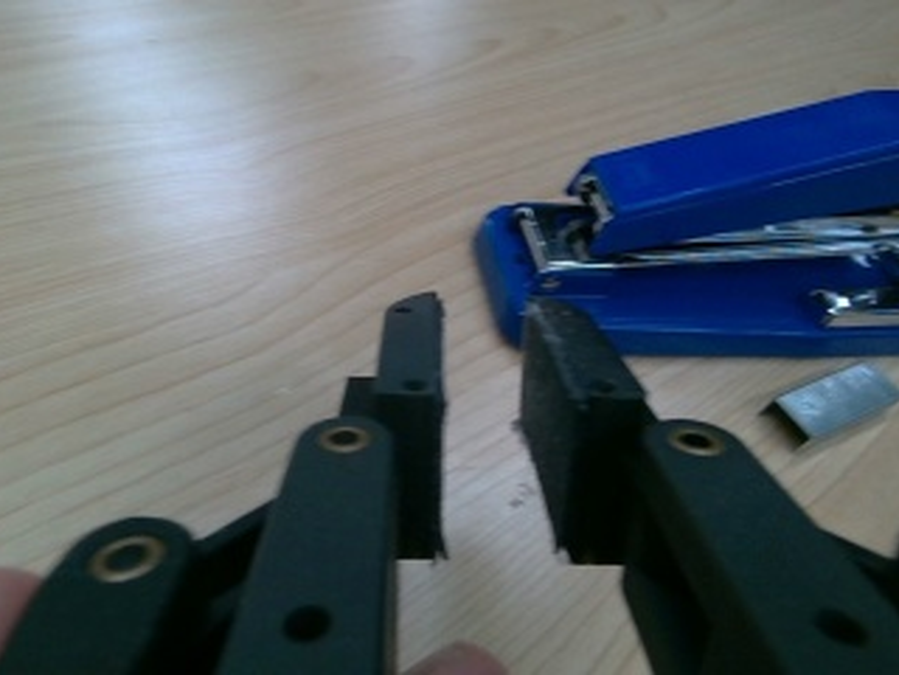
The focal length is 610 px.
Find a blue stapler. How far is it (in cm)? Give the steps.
Position in the image: (734, 246)
Endpoints: (745, 122), (745, 352)
Span in pixels = 352 - 122 = 230 px
Actual span ~ 5.9 cm
Distance from the camera = focal length * actual span / span in pixels = 610 * 5.9 / 230 = 15.6 cm
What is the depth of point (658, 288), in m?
0.16
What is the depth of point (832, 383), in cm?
15.3
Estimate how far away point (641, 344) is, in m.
0.16
